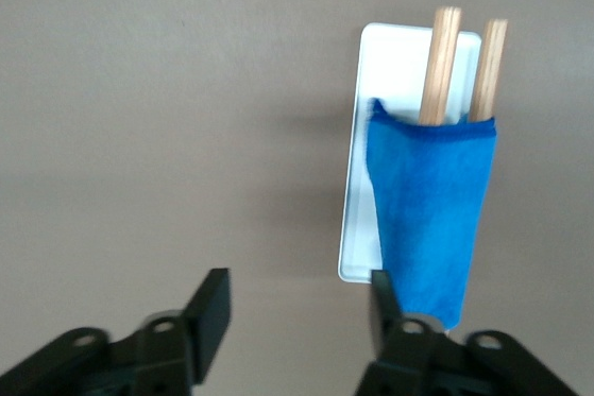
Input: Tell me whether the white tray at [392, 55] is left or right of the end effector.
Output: right
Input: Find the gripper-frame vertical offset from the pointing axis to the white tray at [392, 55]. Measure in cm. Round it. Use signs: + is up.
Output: 13
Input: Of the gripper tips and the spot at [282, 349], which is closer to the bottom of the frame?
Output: the spot at [282, 349]
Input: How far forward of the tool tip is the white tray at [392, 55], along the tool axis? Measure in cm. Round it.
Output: 21
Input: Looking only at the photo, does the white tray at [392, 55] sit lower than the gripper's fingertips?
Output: no
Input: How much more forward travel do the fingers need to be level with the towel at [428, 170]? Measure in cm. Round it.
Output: 10
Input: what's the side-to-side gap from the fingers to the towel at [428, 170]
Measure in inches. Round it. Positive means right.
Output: 3
